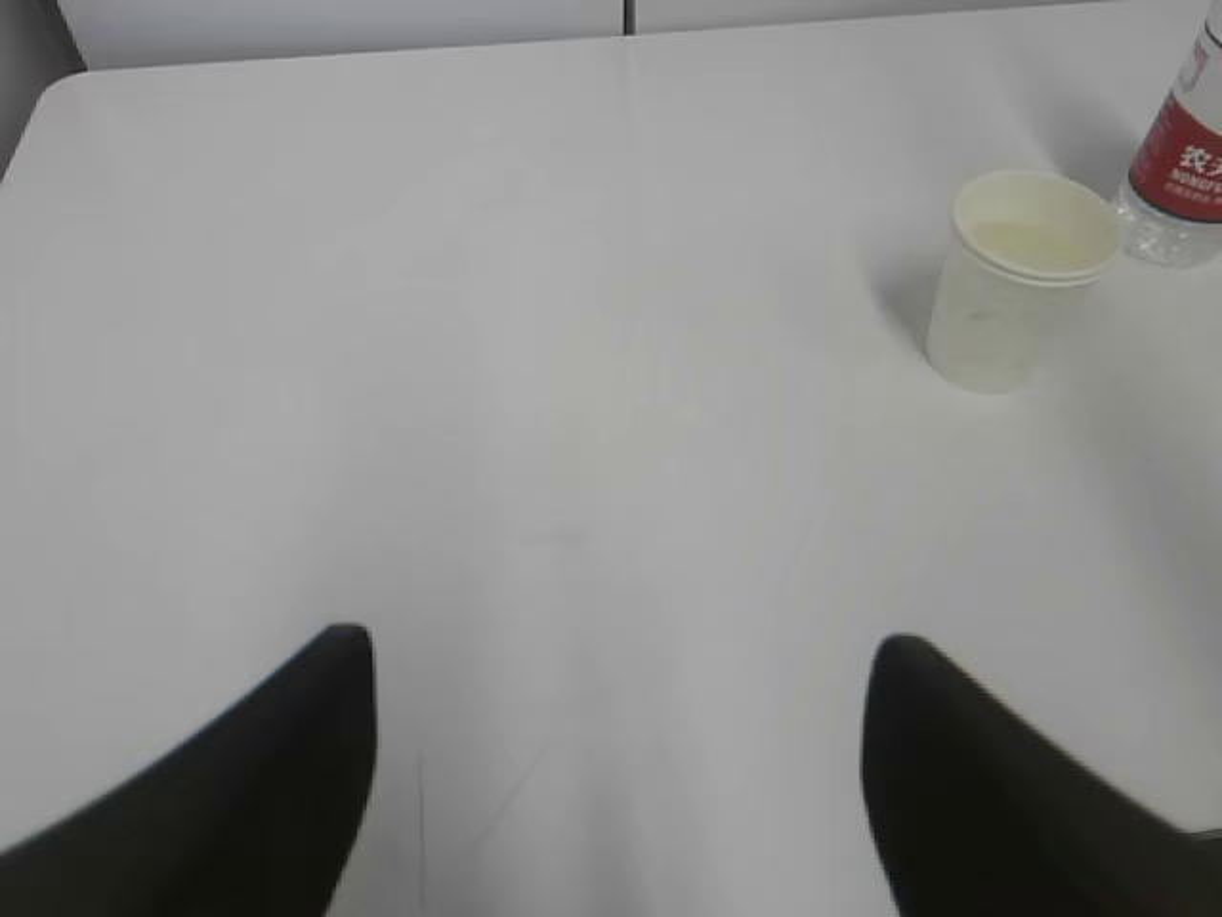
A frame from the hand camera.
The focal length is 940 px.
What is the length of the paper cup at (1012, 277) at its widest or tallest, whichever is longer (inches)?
3.9 inches
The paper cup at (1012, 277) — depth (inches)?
15.4 inches
